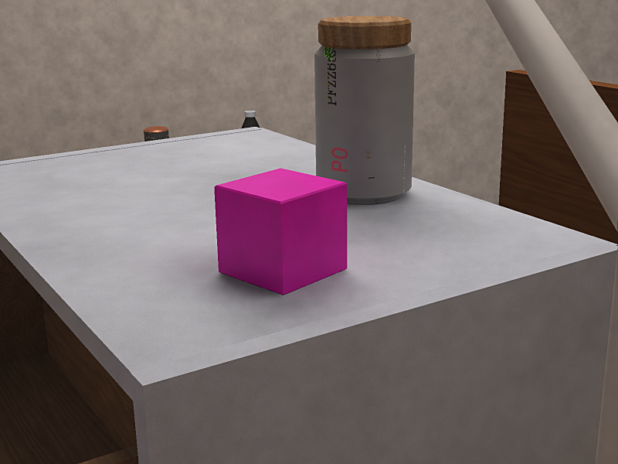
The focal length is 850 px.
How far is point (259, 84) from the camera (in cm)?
307.7
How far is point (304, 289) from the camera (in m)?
0.398
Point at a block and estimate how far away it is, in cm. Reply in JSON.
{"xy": [281, 229], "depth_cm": 38.0}
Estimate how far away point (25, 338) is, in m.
0.669
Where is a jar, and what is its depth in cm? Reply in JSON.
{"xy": [365, 106], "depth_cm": 50.1}
